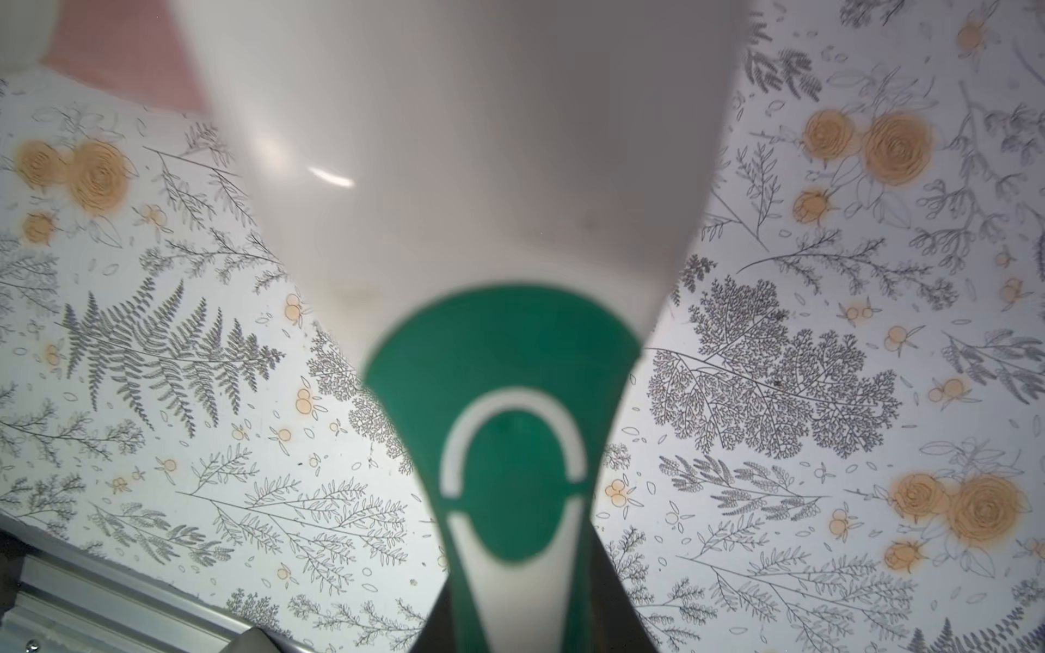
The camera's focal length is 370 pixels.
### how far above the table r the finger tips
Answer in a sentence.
I'd estimate 147 mm.

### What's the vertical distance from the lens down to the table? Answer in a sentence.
It's 237 mm up.

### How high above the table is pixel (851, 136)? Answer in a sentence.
It's 0 mm up.

